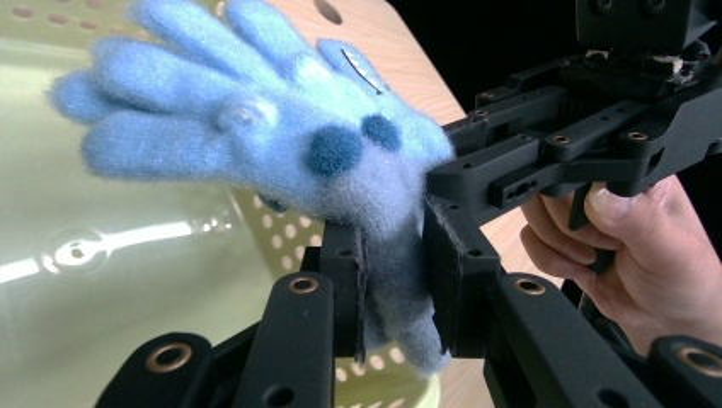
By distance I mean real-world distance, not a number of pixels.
[INFO] distance between pixel 608,167 and pixel 389,332: 8.6 cm
[INFO] camera range to pixel 629,196: 12.1 cm
[INFO] pixel of the basket floor: 103,281
[INFO] glove position in the image: 281,145
